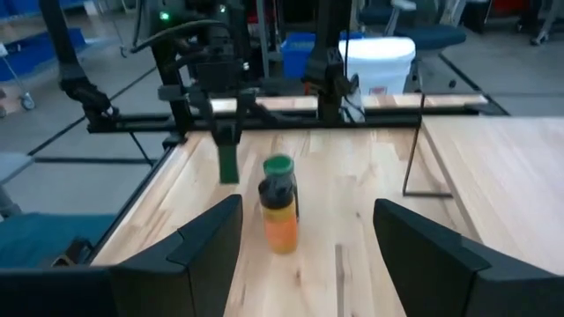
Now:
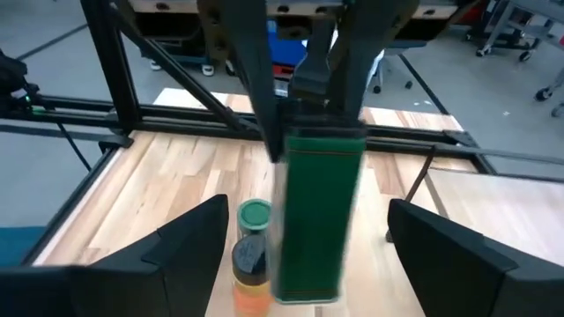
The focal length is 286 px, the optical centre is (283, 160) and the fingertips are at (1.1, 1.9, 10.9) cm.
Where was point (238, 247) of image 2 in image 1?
[266, 183]
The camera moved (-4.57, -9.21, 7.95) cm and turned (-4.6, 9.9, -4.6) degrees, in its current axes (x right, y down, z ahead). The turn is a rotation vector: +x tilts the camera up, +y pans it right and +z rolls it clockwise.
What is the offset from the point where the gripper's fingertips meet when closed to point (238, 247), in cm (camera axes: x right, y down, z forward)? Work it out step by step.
Match in image 1: (266, 183)
Lens distortion: small
Corrected for the turn = (266, 183) rotated by (4.6, -9.9, 4.6) degrees = (215, 157)
Parallax in y = 157 − 247 = -90 px
Pixels from centre = 157 − 160 = -3 px
Depth = (focal length × move down − pixels from centre × move ahead) / parallax = (286 × (-9.21) − (-3) × 7.95) / (-90) = (-2634.06 − (-23.85)) / (-90) = -2610.21 / (-90) = 29.0 cm
Right of the camera = (x − centre x) × depth / focal length = (238 − 283) × 29.0 / 286 = -4.6 cm
Down from the camera = (y − centre y) × depth / focal length = (247 − 160) × 29.0 / 286 = 8.8 cm
Offset = (right, down, depth) − fingertips = (-4.6, 8.8, 29.0) − (1.1, 1.9, 10.9) = (-5.7, 6.9, 18.1) cm
Between the fingers? no
